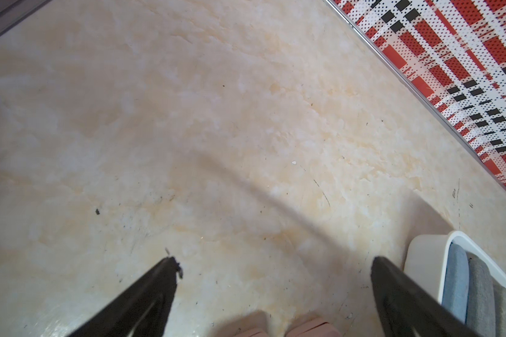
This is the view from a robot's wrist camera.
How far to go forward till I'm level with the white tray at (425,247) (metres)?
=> 0.17 m ahead.
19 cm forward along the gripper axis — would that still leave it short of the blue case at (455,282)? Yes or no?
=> No
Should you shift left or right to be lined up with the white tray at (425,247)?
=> The answer is right.
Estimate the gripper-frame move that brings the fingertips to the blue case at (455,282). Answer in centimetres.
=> The fingertips will meet the blue case at (455,282) after a gripper-frame move of 27 cm to the right, 20 cm down and 12 cm forward.
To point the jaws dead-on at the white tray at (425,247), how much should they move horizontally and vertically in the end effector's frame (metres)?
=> You'd move 0.25 m to the right and 0.19 m down.
